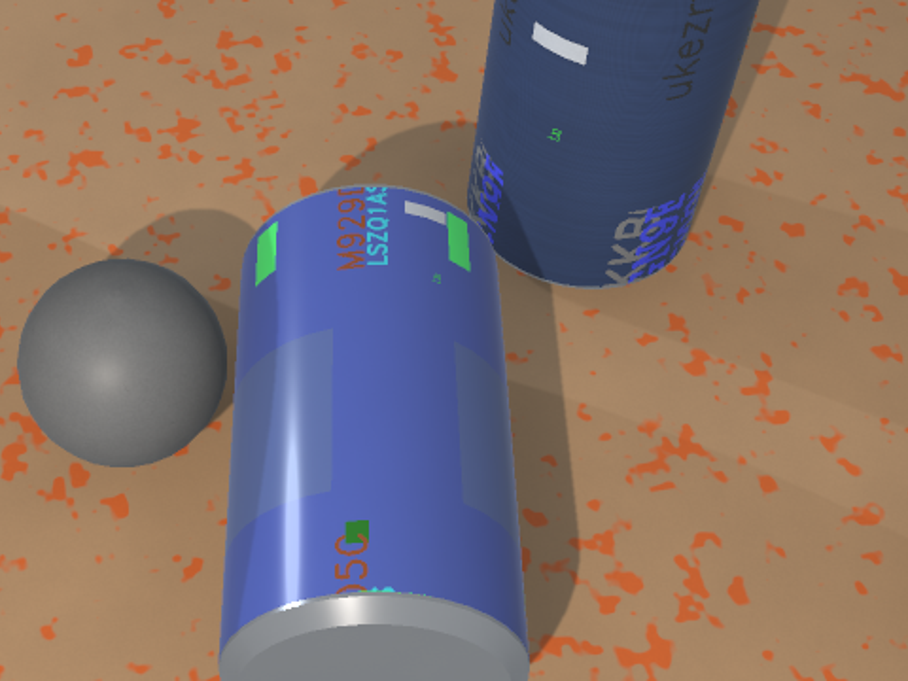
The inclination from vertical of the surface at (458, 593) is 63 deg.
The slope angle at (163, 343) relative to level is 37 deg.
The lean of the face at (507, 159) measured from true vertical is 0 deg.
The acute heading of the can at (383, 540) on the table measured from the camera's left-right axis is 88 deg.
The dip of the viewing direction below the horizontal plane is 50 deg.
